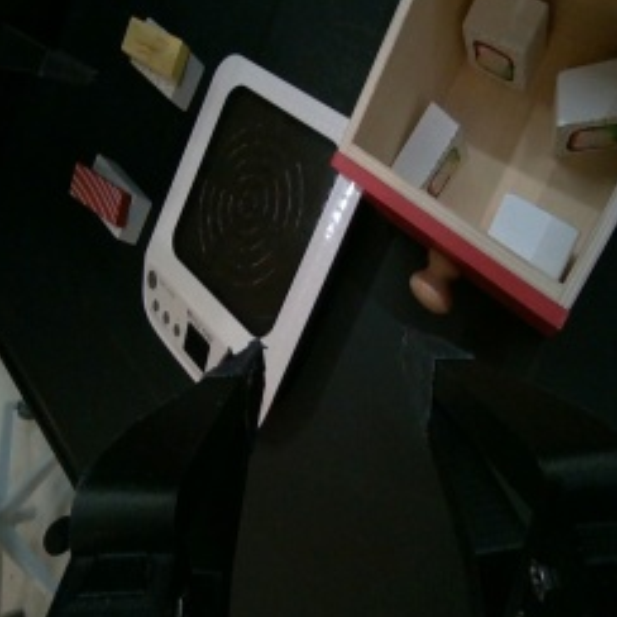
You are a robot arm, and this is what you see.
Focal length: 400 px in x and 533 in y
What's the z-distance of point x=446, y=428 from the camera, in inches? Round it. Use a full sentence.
From the viewpoint of this photo, point x=446, y=428 is 5 in away.
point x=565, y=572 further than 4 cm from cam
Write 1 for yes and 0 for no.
1
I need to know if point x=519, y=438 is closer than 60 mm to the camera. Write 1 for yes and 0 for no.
0
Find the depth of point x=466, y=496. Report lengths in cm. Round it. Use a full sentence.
Seen from the camera, point x=466, y=496 lies at a depth of 11 cm.
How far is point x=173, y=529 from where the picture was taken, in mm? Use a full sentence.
Point x=173, y=529 lies at roughly 70 mm from the camera.
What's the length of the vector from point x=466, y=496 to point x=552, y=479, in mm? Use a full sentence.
Going straight from point x=466, y=496 to point x=552, y=479 covers 41 mm.
